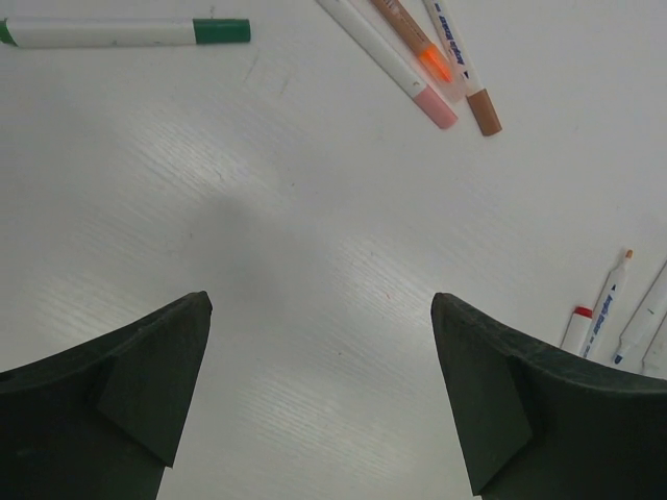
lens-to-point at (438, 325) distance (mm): 142
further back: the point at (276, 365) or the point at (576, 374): point at (276, 365)
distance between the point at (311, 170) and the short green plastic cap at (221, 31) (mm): 90
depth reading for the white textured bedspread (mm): white textured bedspread not found
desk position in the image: (313, 229)
